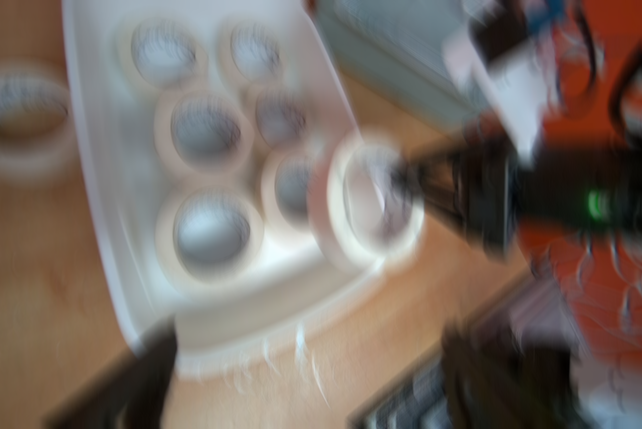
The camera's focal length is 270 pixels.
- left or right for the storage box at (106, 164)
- Left
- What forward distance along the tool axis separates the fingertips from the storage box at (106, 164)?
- 200mm
